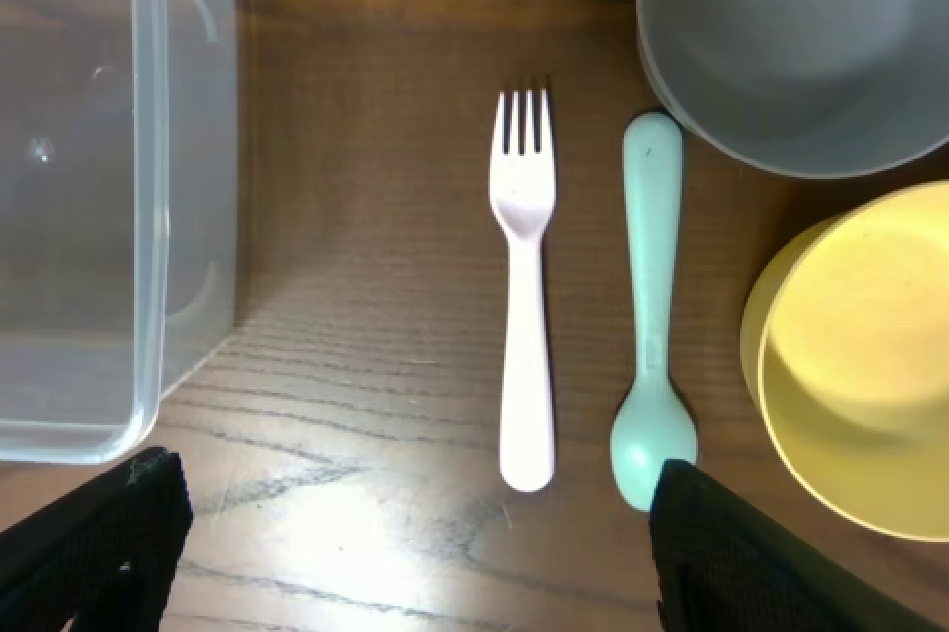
> sideways move needed to align with the yellow cup at (898,325)?
(A) right 18.9 centimeters
(B) left 18.9 centimeters
(A)
> depth of the container at (10,120)
(A) 6.3 centimeters
(B) 56.7 centimeters
(C) 27.3 centimeters
(D) 13.1 centimeters
(C)
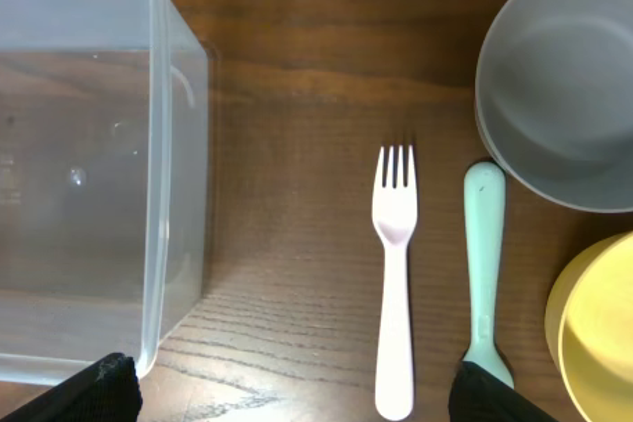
> sideways move needed to align with the white fork at (395,197)?
(A) left 6.1 centimeters
(B) right 6.1 centimeters
(B)
> depth of the white fork at (395,197)
(A) 50.4 centimeters
(B) 13.4 centimeters
(C) 26.0 centimeters
(C)
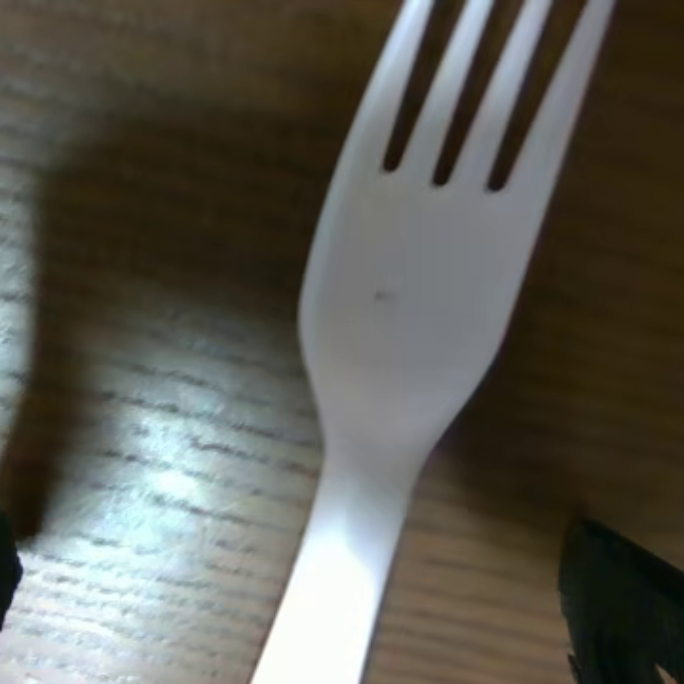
> sideways move needed to align with the white fork at (422,246)?
Right 1.8 centimeters.
> depth of the white fork at (422,246)
(A) 12.8 centimeters
(B) 4.7 centimeters
(C) 7.7 centimeters
(D) 21.2 centimeters
(C)
